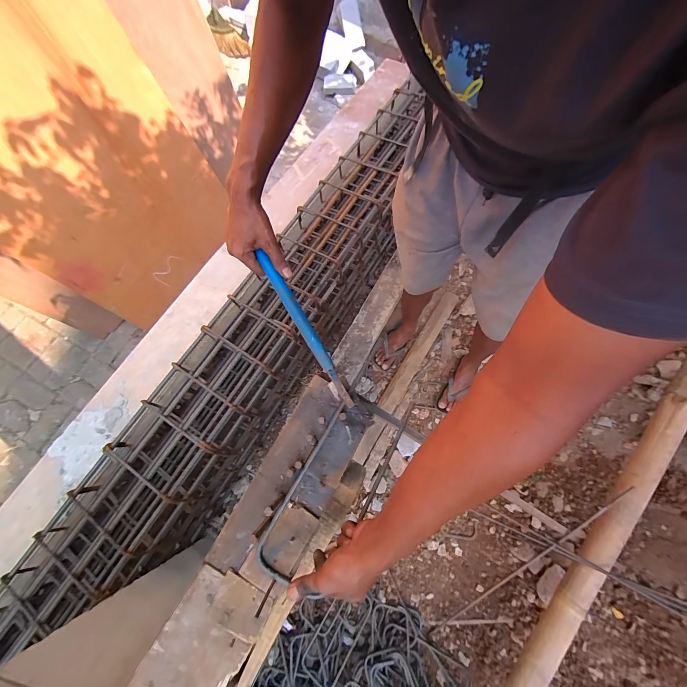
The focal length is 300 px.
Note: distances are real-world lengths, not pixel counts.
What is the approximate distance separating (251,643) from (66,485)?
2.791ft

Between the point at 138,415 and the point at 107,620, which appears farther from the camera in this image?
the point at 138,415

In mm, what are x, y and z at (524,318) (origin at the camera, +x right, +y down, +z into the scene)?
(132, -18, 217)

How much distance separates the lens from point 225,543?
43.8 cm

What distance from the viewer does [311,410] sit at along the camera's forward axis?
0.500 m

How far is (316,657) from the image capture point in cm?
97.4

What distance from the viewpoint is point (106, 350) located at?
1516 mm

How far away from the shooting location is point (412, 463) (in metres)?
0.325

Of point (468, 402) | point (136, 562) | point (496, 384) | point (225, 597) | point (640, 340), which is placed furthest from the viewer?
point (136, 562)

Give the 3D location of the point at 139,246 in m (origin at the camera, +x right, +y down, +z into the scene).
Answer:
(-0.840, -0.399, 1.224)

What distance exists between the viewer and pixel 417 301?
1.017 metres

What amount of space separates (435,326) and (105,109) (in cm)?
139.5

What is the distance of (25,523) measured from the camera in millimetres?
887

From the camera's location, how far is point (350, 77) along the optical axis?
1.947m

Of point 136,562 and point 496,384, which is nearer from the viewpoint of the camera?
point 496,384

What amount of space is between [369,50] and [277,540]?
2.853m

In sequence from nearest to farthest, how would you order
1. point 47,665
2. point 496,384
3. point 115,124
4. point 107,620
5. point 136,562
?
point 496,384 < point 47,665 < point 107,620 < point 136,562 < point 115,124

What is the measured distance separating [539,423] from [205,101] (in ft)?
5.986

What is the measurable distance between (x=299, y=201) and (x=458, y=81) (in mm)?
1078

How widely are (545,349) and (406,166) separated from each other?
54.7 cm

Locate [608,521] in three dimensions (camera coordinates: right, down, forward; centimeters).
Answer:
(70.3, 47.1, 78.8)

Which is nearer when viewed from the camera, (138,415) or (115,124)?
(138,415)

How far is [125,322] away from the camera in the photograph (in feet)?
4.956
